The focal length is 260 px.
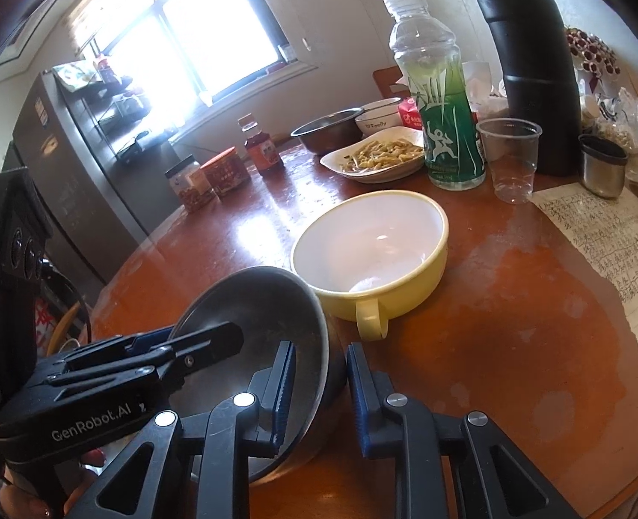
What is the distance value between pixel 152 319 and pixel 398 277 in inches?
13.04

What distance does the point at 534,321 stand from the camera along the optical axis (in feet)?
0.405

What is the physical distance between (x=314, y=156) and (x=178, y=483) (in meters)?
0.594

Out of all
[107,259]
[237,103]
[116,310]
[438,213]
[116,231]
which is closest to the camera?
[438,213]

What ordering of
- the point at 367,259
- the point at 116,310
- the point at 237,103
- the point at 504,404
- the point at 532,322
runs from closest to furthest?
the point at 504,404
the point at 532,322
the point at 367,259
the point at 116,310
the point at 237,103

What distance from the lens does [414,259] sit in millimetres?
188

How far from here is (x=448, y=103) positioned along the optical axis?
7.78 inches

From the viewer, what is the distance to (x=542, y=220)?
17.7 cm

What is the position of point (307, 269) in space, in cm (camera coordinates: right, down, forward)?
(-0.9, 0.8, 19.7)

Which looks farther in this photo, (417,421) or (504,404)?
(504,404)

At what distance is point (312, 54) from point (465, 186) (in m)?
1.285

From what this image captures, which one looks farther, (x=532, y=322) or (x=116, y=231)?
(x=116, y=231)

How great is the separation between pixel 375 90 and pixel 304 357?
144.1cm

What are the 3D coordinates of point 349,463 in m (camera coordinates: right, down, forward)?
(0.016, 0.110, 0.111)

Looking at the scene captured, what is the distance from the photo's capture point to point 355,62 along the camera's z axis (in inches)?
42.67

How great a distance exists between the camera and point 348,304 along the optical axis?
0.490 feet

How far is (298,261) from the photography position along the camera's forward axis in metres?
0.196

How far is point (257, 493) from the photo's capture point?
0.360ft

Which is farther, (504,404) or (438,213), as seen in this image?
(438,213)

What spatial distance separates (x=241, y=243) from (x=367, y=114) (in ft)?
1.201

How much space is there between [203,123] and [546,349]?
164.1cm

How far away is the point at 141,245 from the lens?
2.294ft

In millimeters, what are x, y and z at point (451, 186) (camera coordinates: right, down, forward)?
(145, -82, 257)
